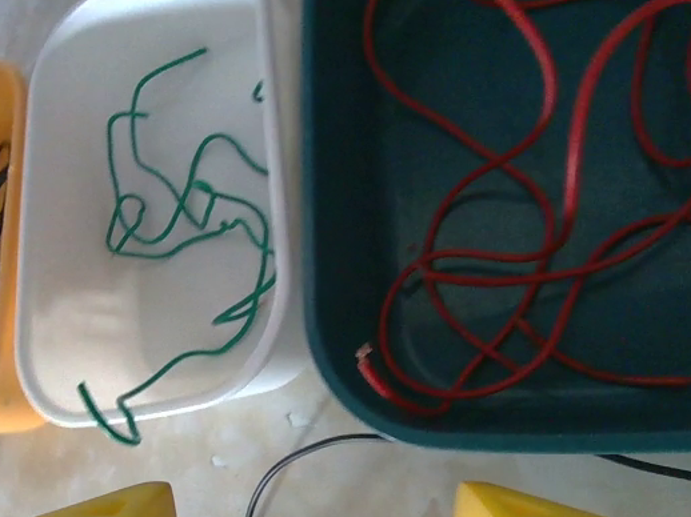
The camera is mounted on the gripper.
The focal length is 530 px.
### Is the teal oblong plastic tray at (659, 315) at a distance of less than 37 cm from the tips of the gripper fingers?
yes

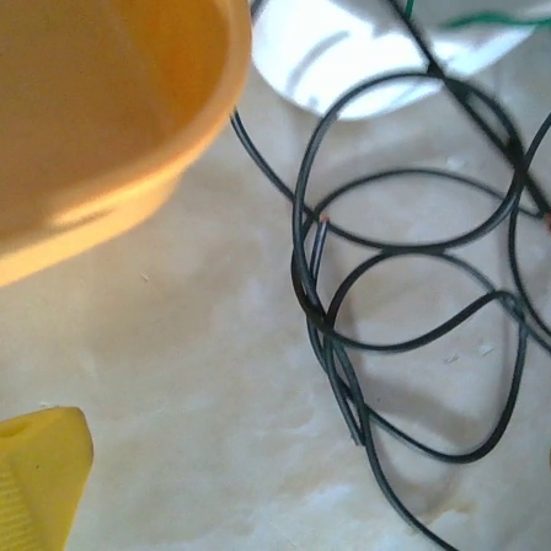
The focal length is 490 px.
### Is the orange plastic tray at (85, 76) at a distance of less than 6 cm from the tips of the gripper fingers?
no

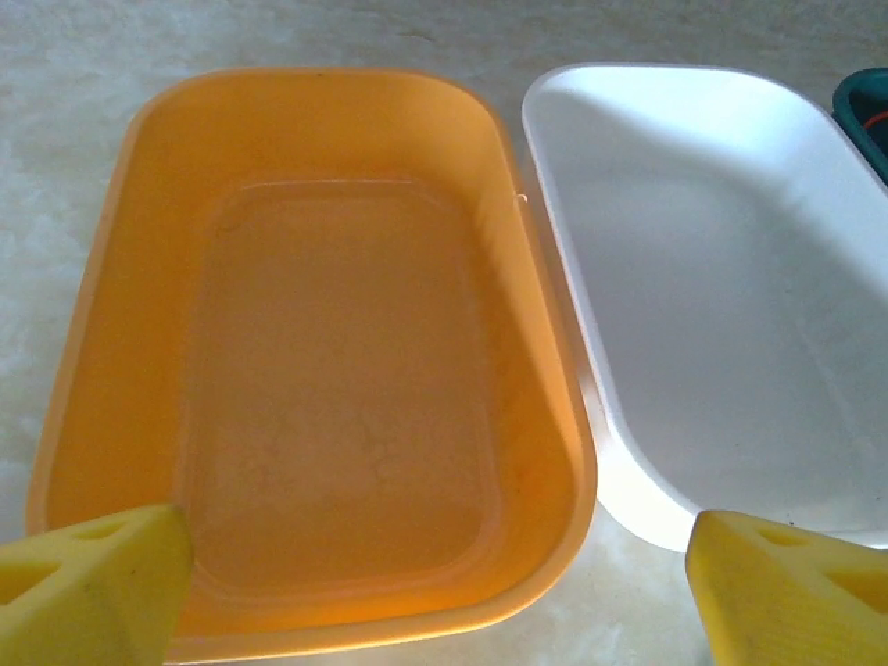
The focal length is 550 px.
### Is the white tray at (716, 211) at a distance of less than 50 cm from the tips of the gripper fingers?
yes

